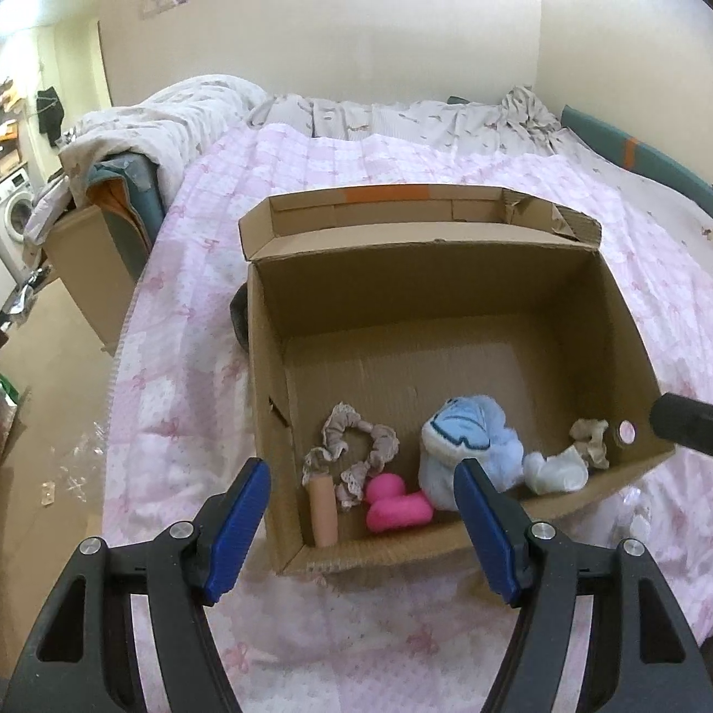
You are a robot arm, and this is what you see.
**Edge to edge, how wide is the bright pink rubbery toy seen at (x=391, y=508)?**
Approximately 37 millimeters

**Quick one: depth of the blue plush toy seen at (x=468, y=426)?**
Approximately 199 millimeters

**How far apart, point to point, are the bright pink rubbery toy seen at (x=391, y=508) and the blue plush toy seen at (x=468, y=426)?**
Approximately 72 millimeters

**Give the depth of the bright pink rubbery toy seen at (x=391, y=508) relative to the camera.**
Approximately 208 millimeters

